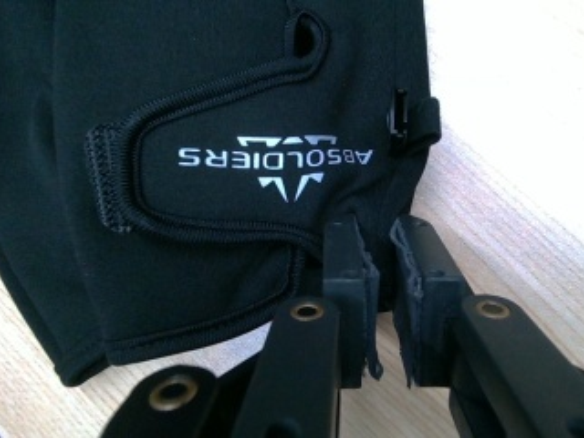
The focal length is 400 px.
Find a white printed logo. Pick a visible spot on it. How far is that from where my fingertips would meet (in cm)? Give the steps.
Where the fingertips would meet: pixel (372, 241), depth ≈ 11.2 cm
White printed logo: pixel (311, 152), depth ≈ 8.3 cm
Ahead = object depth − fingertip depth = 8.3 − 11.2 = -2.9 cm
Right of the fingertips ≈ -1.5 cm
Down from the fingertips ≈ -2.0 cm
Distance = √(ahead² + right² + down²) = √((-2.9)² + (-1.5)² + (-2.0)²) = 3.8 cm
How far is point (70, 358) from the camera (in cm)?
8.9
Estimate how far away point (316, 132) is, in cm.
8.3
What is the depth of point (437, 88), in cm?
11.9
